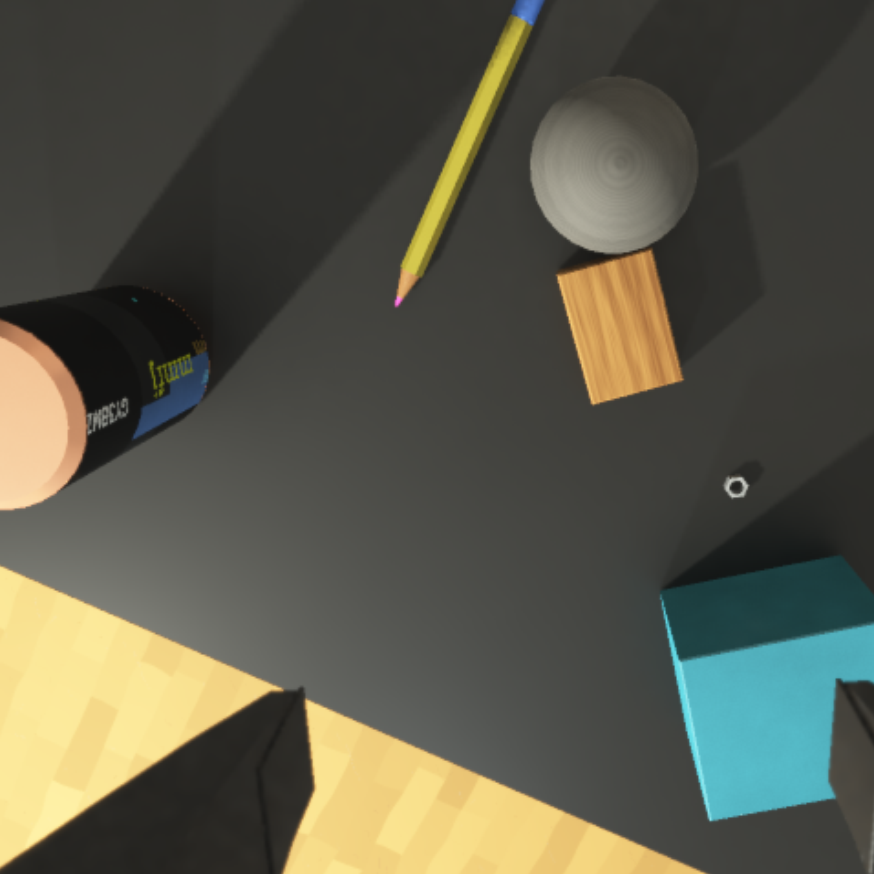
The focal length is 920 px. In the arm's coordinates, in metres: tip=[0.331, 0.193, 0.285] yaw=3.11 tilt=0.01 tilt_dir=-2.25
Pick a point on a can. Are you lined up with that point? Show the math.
Can: pixel (48, 390)
Where the gripper would land: (559, 363)
Offset right in the image: about -0.167 m
Offset up in the image: about 0.015 m, after correcting for the viewing angle (in raw pixels, the point is below the landing spot)
Image right, in the arm's axes = (cos(yaw), sin(yaw)) = (cos(3.11), sin(3.11)) = (-1.000, 0.032)
Image up, in the arm's axes = (-sin(yaw), cos(yaw)) = (-0.032, -1.000)
Move = offset right * image right + offset up * image up = -0.167 * (-1.000, 0.032) + 0.015 * (-0.032, -1.000) = (0.167, -0.020) m
New position = tip + move = (0.331, 0.193) + (0.167, -0.020) = (0.498, 0.173) m
Length of the move = sqrt(0.167^2 + (-0.020)^2) = 0.168 m
Lined up (within 0.02 m)? 0.168 >= 0.02, so no
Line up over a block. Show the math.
Block: pixel (620, 324)
Where the gripper would land: (559, 363)
Offset right in the image: about 0.026 m
Offset up in the image: about 0.021 m
Image right, in the arm's axes = (cos(yaw), sin(yaw)) = (cos(3.11), sin(3.11)) = (-1.000, 0.032)
Image up, in the arm's axes = (-sin(yaw), cos(yaw)) = (-0.032, -1.000)
Move = offset right * image right + offset up * image up = 0.026 * (-1.000, 0.032) + 0.021 * (-0.032, -1.000) = (-0.027, -0.020) m
New position = tip + move = (0.331, 0.193) + (-0.027, -0.020) = (0.304, 0.173) m
Length of the move = sqrt((-0.027)^2 + (-0.020)^2) = 0.034 m
Already lined up (within 0.02 m)? 0.034 >= 0.02, so no
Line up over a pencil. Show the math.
Pencil: pixel (470, 134)
Where the gripper would land: (559, 363)
Offset right in the image: about -0.036 m
Offset up in the image: about 0.099 m
Image right, in the arm's axes = (cos(yaw), sin(yaw)) = (cos(3.11), sin(3.11)) = (-1.000, 0.032)
Image up, in the arm's axes = (-sin(yaw), cos(yaw)) = (-0.032, -1.000)
Move = offset right * image right + offset up * image up = -0.036 * (-1.000, 0.032) + 0.099 * (-0.032, -1.000) = (0.033, -0.100) m
New position = tip + move = (0.331, 0.193) + (0.033, -0.100) = (0.364, 0.093) m
Length of the move = sqrt(0.033^2 + (-0.100)^2) = 0.105 m
Already lined up (within 0.02 m)? 0.105 >= 0.02, so no
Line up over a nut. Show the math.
Nut: pixel (739, 492)
Where the gripper would land: (559, 363)
Offset right in the image: about 0.085 m
Offset up in the image: about -0.061 m
Image right, in the arm's axes = (cos(yaw), sin(yaw)) = (cos(3.11), sin(3.11)) = (-1.000, 0.032)
Image up, in the arm's axes = (-sin(yaw), cos(yaw)) = (-0.032, -1.000)
Move = offset right * image right + offset up * image up = 0.085 * (-1.000, 0.032) + (-0.061) * (-0.032, -1.000) = (-0.083, 0.064) m
New position = tip + move = (0.331, 0.193) + (-0.083, 0.064) = (0.248, 0.257) m
Length of the move = sqrt((-0.083)^2 + 0.064^2) = 0.105 m
Already lined up (within 0.02 m)? 0.105 >= 0.02, so no
